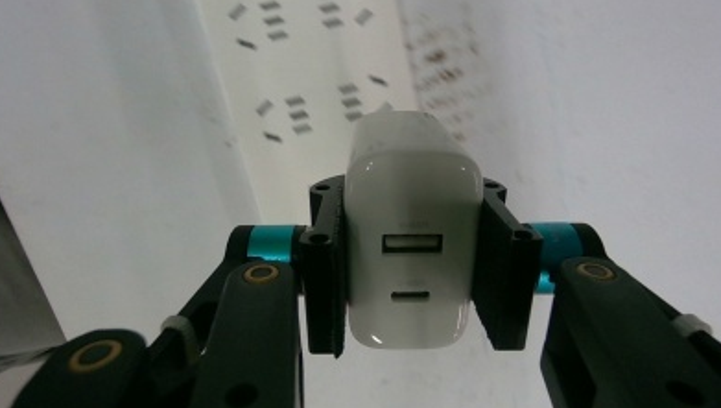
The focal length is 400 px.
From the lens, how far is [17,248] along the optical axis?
21.6 centimetres

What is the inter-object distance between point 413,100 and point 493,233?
0.11 meters

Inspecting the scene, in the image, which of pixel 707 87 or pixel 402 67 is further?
pixel 707 87

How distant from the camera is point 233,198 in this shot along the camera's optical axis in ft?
0.71

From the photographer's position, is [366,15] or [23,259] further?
[23,259]

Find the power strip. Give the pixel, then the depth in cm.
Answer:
[297, 72], 18.2 cm

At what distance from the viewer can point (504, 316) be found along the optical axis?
8.6cm

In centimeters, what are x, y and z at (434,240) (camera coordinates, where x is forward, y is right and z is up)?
(9.4, 1.7, -0.9)

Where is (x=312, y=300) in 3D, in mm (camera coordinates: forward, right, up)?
(84, -10, -20)

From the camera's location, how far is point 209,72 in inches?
8.08

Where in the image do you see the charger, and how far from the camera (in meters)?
(413, 257), 0.095 meters

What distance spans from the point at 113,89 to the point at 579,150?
0.26m

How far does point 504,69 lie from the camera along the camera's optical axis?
218mm

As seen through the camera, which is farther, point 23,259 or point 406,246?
point 23,259

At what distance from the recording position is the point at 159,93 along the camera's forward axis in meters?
0.20

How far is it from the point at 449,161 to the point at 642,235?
22.3cm

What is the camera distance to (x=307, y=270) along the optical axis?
8.2cm

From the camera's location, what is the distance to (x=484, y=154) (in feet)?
0.74
